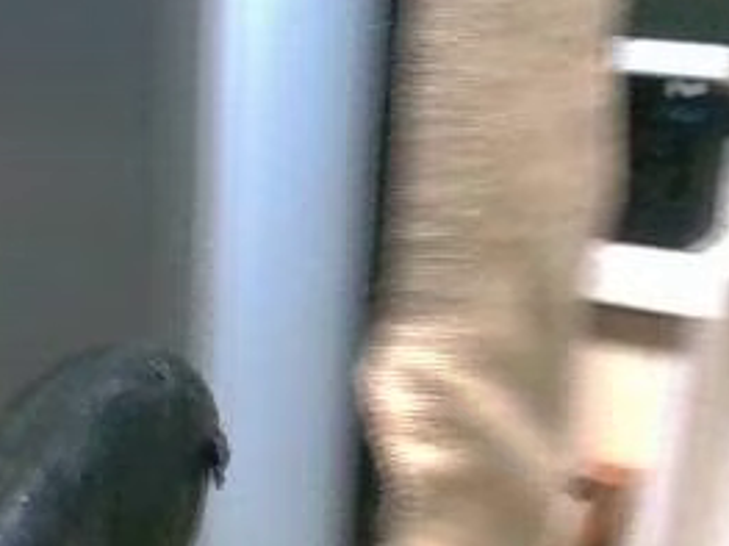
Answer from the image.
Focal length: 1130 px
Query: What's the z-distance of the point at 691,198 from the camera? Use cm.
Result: 88.2 cm.
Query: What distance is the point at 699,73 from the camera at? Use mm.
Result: 852 mm.
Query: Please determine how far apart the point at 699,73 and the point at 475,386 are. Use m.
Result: 0.557 m.
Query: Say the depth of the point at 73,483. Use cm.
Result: 7.4 cm.
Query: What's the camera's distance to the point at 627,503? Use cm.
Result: 83.1 cm.
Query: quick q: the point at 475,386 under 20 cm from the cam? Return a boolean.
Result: False
